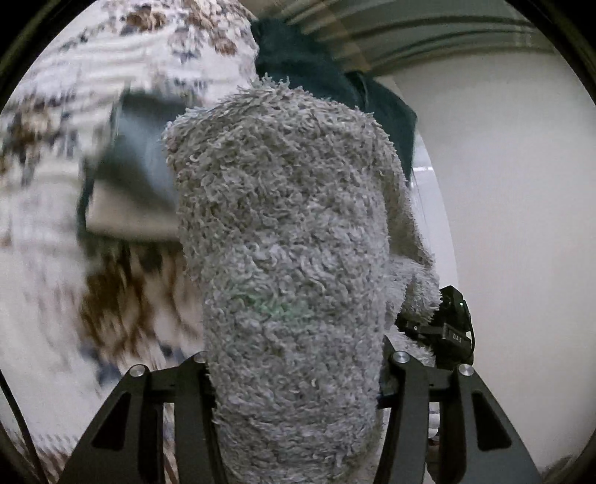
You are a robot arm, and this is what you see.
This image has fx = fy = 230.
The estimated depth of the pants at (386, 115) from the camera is 82.3 centimeters.
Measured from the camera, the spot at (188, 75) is 42.4 centimeters away.
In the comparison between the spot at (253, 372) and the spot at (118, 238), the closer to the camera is the spot at (253, 372).
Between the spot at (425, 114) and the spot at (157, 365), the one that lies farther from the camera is the spot at (425, 114).
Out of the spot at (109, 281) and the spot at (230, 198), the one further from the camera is the spot at (109, 281).
